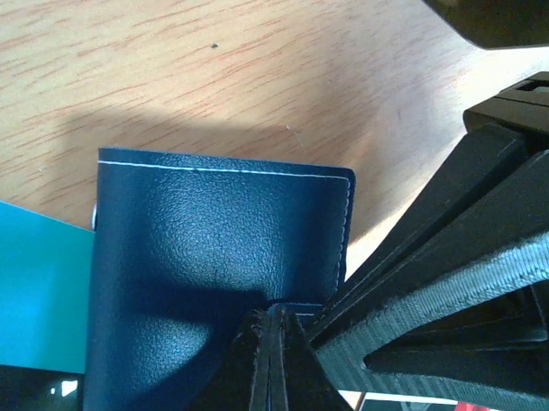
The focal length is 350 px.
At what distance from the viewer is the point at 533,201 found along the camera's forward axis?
6.8cm

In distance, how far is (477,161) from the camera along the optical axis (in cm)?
9.0

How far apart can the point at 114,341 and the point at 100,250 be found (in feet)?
0.070

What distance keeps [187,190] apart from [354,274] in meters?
0.051

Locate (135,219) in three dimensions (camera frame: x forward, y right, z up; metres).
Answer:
(0.080, -0.032, -0.003)

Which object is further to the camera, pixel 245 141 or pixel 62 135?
pixel 245 141

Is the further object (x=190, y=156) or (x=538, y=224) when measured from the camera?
(x=190, y=156)

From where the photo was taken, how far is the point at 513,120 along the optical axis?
0.091 m

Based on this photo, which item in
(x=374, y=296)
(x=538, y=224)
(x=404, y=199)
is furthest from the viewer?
(x=404, y=199)

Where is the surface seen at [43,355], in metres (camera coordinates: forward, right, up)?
(0.084, -0.056, -0.036)

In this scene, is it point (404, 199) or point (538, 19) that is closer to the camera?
point (538, 19)

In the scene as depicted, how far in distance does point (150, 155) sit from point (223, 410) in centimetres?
5.6

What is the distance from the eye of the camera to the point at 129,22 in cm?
8.2

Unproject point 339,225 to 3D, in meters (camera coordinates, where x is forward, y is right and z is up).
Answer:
(0.111, 0.020, -0.006)

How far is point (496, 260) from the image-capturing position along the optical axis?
0.067 metres

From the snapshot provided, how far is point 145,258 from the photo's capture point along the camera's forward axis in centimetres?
8.1

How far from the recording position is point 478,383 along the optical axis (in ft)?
0.277

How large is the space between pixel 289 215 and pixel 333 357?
0.127 ft

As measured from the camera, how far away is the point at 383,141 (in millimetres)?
136

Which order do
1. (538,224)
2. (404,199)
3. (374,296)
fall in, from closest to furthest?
(538,224)
(374,296)
(404,199)

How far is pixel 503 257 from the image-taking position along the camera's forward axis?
66mm

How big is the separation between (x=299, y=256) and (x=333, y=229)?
1.4 cm

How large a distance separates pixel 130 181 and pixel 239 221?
2.9cm
